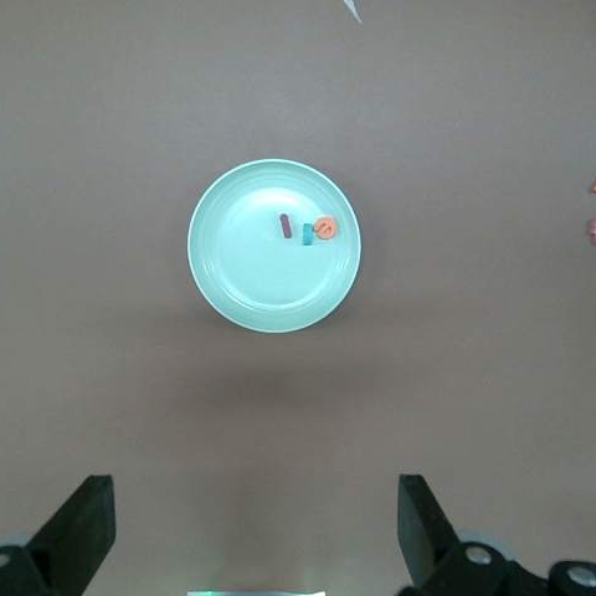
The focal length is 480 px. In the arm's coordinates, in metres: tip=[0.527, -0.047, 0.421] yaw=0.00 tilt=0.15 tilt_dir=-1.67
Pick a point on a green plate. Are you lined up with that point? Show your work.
Green plate: pixel (272, 282)
Where the gripper would land: (284, 272)
Gap right in the picture ≈ -0.014 m
Gap up in the picture ≈ -0.012 m
Picture right, in the arm's axes = (cos(yaw), sin(yaw)) = (cos(0.00), sin(0.00)) = (1.000, 0.000)
Picture up, in the arm's axes = (-sin(yaw), cos(yaw)) = (0.000, 1.000)
Move = gap right × picture right + gap up × picture up = -0.014 × (1.000, 0.000) + (-0.012) × (0.000, 1.000) = (-0.014, -0.012) m
Goal = tip + move = (0.527, -0.047) + (-0.014, -0.012) = (0.513, -0.059) m
Distance to move = √((-0.014)² + (-0.012)²) = 0.018 m
Lined up (within 0.02 m)? 0.018 < 0.02, so yes
